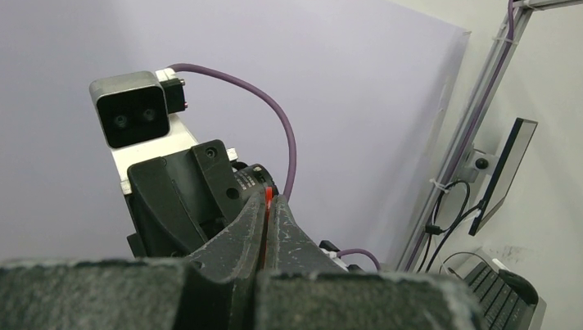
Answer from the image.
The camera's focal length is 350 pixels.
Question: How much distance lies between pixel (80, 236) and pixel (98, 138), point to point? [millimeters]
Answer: 237 mm

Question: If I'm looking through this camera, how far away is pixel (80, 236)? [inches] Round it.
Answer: 31 in

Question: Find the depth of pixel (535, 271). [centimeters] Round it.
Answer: 104 cm

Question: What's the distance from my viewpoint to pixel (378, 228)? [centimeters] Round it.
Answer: 87 cm

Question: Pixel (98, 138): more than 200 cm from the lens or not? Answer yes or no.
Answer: No

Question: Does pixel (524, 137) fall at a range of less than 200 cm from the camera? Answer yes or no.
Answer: Yes

